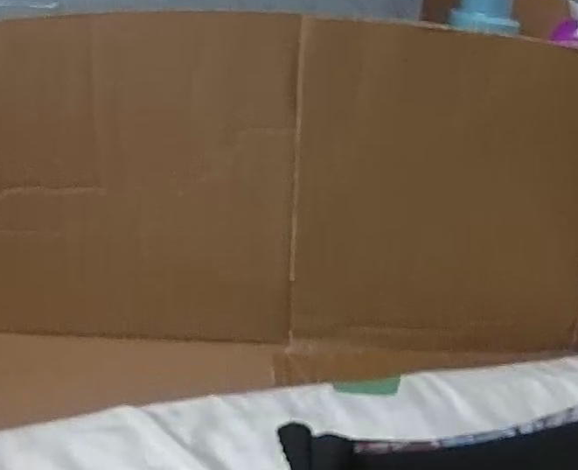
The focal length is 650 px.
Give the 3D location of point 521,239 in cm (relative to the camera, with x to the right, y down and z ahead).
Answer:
(15.4, 0.0, 41.0)

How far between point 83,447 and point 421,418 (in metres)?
0.187

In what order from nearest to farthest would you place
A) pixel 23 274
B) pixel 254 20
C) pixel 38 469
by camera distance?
pixel 38 469 → pixel 254 20 → pixel 23 274

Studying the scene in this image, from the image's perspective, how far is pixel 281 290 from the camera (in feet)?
1.431

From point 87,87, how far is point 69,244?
4.32 inches

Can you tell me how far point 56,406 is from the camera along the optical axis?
0.373 m

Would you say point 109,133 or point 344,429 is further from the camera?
point 109,133

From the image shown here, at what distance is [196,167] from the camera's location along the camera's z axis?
411 millimetres

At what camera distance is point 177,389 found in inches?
15.47

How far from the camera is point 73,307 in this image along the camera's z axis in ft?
1.453

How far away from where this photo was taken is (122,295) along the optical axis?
440 millimetres

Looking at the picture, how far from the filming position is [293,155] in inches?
16.00

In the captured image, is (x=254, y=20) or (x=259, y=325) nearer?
(x=254, y=20)

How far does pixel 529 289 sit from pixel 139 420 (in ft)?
0.886

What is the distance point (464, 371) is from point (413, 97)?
0.574ft

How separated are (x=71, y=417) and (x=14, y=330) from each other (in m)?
0.118

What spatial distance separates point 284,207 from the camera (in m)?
0.419

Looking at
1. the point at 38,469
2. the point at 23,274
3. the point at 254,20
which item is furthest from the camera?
the point at 23,274

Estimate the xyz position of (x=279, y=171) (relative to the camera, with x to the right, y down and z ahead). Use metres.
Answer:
(-0.006, -0.040, 0.411)

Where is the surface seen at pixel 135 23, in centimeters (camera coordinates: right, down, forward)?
(-9.3, -13.2, 37.5)

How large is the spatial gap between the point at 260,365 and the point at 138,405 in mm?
85

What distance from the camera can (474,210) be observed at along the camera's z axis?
0.407 m

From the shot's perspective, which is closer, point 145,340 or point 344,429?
point 344,429
